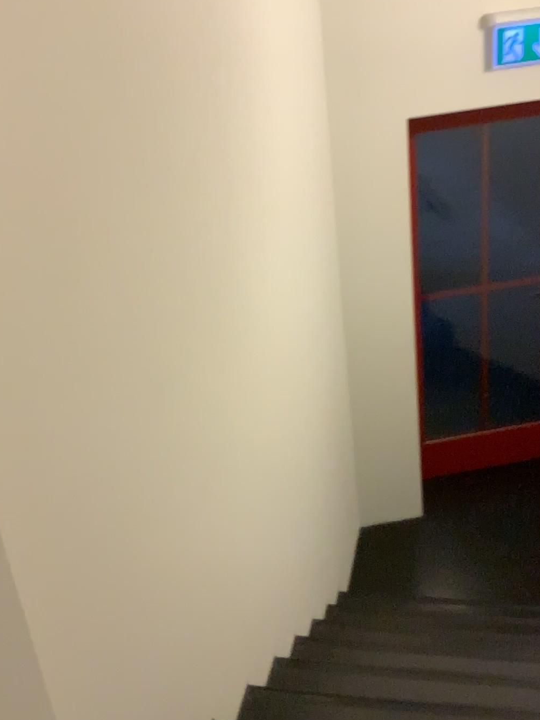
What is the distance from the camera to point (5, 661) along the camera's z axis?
0.84 metres

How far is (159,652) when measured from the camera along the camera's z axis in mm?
1760

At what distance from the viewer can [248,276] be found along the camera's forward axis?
246cm

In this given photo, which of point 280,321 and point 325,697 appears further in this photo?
point 280,321

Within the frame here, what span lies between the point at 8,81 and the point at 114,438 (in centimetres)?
64

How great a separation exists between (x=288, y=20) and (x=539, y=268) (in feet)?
7.07

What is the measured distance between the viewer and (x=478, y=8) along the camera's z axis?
362 centimetres

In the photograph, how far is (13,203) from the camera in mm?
1213

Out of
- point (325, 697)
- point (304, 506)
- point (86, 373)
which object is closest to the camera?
point (86, 373)

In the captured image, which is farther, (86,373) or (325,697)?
(325,697)

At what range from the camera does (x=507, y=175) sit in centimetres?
440

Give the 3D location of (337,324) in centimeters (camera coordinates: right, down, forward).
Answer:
(31, -16, 396)

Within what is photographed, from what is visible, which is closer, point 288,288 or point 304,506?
point 288,288

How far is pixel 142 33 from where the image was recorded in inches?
66.4

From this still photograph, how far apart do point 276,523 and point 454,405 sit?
2.31 m

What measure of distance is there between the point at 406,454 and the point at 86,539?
10.6 feet

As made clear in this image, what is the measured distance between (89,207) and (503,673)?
195 cm

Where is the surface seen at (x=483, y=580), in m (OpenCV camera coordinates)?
(1.00, 1.03, 4.03)

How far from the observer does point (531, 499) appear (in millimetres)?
4689

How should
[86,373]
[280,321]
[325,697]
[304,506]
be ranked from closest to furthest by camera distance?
[86,373], [325,697], [280,321], [304,506]

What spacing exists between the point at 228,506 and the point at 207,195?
0.81 metres

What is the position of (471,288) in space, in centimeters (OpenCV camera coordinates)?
(108, -39, 464)

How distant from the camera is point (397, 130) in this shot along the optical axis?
148 inches
